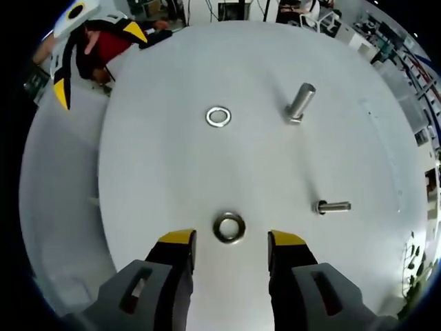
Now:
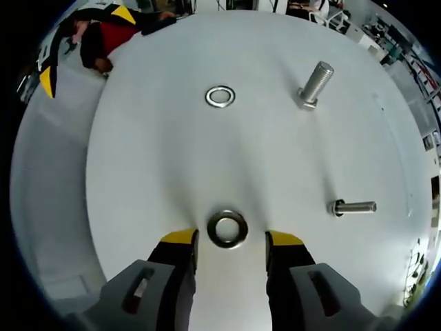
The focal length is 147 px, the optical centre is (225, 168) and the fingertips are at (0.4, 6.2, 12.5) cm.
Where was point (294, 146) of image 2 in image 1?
[281, 157]
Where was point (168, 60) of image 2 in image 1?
[168, 77]
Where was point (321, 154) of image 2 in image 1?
[306, 163]
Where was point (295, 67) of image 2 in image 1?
[283, 83]
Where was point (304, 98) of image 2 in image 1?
[290, 115]
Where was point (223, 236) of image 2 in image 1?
[226, 233]
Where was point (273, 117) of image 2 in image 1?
[264, 133]
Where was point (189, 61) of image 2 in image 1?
[188, 79]
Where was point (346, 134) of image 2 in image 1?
[331, 143]
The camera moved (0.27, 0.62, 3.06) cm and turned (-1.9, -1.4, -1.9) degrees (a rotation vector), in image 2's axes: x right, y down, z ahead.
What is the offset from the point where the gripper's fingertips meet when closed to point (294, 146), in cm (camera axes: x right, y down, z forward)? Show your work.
Match in image 1: (281, 157)
Lens distortion: small
Corrected for the turn = (281, 157) rotated by (1.9, 1.4, 1.9) degrees = (286, 154)
Parallax in x = 286 - 294 = -8 px, too small to triangulate
Depth ≈ 13.9 cm
Right of the camera ≈ 7.1 cm
Down from the camera ≈ -2.3 cm
Offset = (right, down, depth) - fingertips = (7.1, -2.3, 13.9) - (0.4, 6.2, 12.5) = (6.7, -8.5, 1.4) cm
Between the fingers? no
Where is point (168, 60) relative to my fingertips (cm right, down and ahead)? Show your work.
Match in image 1: (168, 77)
Lens distortion: too large to triangulate
Depth ≈ 18.2 cm
Right of the camera ≈ -9.6 cm
Down from the camera ≈ -18.1 cm
Offset = (right, down, depth) - fingertips = (-9.6, -18.1, 18.2) - (0.4, 6.2, 12.5) = (-10.0, -24.3, 5.7) cm
Between the fingers? no
